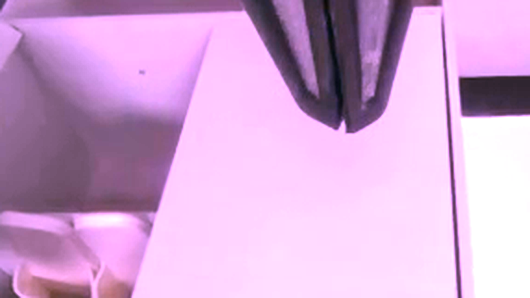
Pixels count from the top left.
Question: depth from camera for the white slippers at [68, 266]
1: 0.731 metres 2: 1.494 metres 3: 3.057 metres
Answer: 1

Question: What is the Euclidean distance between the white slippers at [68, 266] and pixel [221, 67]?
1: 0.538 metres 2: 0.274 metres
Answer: 2

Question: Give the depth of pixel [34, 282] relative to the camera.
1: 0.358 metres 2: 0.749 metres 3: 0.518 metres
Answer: 2

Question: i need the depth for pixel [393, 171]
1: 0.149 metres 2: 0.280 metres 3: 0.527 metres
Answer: 3

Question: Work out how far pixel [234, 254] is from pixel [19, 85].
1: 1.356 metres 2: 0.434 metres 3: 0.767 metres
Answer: 2

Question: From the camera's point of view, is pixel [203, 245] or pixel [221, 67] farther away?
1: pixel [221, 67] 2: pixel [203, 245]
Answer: 1

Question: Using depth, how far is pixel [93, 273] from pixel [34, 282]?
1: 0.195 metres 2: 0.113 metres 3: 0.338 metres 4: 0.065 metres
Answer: 4

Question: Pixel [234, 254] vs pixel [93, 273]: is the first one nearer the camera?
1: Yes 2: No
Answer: 1

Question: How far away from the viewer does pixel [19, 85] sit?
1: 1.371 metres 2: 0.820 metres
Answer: 2

